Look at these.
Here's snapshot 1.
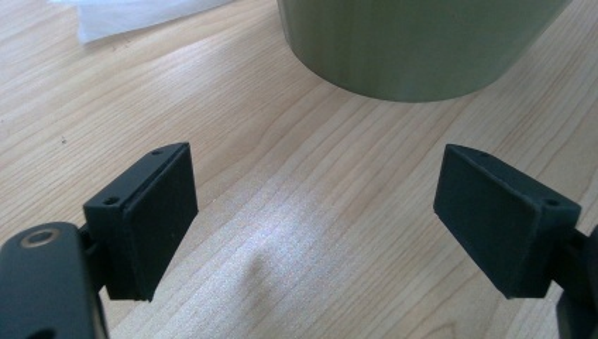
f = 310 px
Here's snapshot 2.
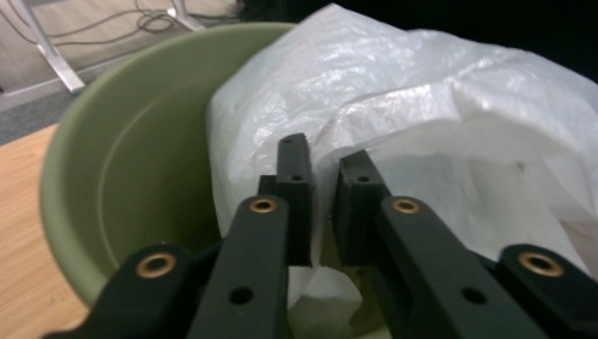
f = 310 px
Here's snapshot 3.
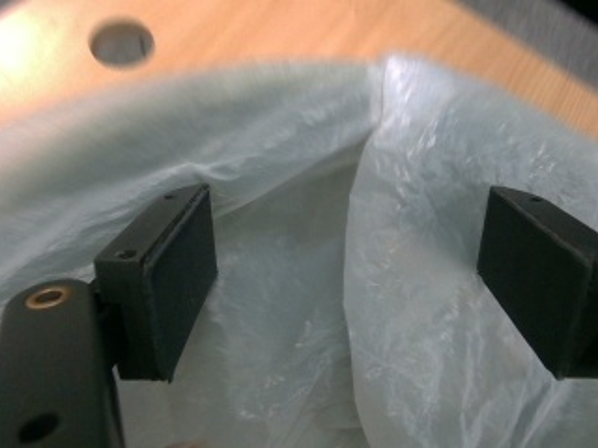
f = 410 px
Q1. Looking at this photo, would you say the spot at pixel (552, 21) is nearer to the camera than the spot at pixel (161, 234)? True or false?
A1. false

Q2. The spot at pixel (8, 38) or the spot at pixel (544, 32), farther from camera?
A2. the spot at pixel (544, 32)

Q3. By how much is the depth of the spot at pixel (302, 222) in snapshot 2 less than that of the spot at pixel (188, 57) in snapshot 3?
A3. 10.2 inches

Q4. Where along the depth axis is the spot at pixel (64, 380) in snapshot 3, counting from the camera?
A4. 2.2 inches

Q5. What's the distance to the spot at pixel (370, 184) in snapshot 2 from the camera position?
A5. 3.2 inches

